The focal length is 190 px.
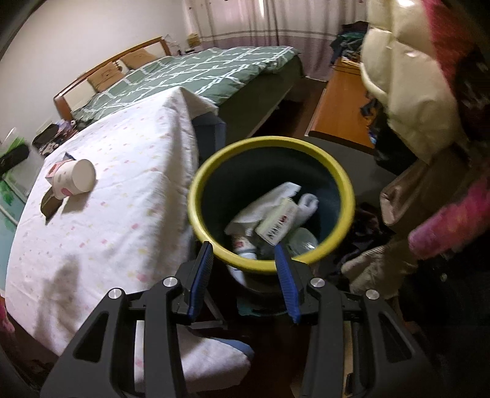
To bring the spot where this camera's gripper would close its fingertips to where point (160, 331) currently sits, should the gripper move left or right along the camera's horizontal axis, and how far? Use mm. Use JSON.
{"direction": "left", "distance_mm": 29}

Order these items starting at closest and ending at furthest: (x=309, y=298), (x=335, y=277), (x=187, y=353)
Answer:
(x=309, y=298), (x=187, y=353), (x=335, y=277)

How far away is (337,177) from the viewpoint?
25.9 cm

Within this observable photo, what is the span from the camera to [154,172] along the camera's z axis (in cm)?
23.4

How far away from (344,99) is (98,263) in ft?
3.122

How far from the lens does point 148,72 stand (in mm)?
1691

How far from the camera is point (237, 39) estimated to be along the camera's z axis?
2.150 meters

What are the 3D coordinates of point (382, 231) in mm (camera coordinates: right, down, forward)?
(490, 108, 524)

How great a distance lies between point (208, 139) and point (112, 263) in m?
0.488

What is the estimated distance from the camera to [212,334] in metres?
0.692

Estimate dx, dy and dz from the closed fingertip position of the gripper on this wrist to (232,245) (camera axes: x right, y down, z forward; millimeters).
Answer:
(-23, 51, 228)

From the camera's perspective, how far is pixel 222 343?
20.5 centimetres

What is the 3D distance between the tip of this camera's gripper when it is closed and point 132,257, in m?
0.122

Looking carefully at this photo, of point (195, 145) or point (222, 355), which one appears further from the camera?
point (195, 145)

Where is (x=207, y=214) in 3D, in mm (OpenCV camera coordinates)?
(-55, 21, 286)

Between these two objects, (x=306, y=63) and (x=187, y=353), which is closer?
(x=187, y=353)

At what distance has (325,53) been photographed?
5.876 feet

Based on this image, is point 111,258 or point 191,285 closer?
point 191,285

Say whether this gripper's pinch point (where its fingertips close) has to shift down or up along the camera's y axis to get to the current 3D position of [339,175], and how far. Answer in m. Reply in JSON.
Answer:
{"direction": "up", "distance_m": 0.074}

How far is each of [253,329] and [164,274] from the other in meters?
0.728

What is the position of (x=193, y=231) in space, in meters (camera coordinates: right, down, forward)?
(-0.077, 0.048, 0.277)

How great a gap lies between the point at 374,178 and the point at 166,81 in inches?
60.22

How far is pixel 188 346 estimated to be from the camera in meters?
0.177

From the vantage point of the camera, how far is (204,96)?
29.56 inches

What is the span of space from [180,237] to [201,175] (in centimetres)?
9.9

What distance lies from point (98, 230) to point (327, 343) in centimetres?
26.1

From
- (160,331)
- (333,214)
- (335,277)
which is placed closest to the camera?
(160,331)
